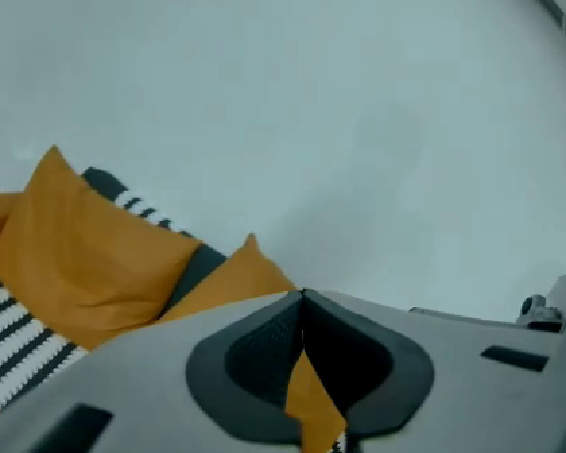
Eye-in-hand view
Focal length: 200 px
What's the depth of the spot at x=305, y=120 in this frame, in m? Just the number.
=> 0.492
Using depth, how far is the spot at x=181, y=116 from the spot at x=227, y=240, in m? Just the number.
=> 0.381
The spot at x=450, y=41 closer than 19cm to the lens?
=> Nope
